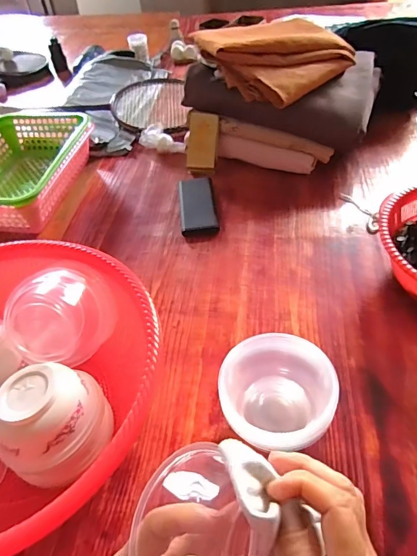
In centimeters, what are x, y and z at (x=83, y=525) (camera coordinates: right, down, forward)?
(-12.5, 24.8, 41.9)

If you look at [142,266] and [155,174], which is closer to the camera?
[142,266]

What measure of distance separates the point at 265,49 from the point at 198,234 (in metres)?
0.335

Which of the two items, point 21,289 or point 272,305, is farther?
point 272,305

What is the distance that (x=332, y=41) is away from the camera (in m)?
0.764

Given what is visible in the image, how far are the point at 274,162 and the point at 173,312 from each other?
371 mm

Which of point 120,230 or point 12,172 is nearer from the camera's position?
point 120,230

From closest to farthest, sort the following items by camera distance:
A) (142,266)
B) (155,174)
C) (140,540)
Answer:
1. (140,540)
2. (142,266)
3. (155,174)

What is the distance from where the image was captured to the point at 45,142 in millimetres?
906

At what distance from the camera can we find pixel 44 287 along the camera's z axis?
513 mm

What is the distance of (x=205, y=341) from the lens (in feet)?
1.824

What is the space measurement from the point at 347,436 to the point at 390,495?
66 millimetres

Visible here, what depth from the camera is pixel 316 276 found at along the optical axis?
24.47 inches

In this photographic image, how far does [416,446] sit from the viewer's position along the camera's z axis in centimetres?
44.5

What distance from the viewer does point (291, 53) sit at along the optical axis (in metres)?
0.726

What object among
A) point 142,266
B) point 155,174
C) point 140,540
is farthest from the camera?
point 155,174

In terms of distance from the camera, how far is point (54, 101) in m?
1.185

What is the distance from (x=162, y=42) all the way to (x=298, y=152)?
898mm

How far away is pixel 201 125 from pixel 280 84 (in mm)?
164

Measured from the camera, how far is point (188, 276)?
0.638 meters

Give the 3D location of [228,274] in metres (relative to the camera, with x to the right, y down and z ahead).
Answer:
(0.030, -0.006, 0.636)

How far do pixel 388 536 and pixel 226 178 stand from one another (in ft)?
1.978

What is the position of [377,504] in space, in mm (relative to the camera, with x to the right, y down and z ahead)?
(165, 221, 408)
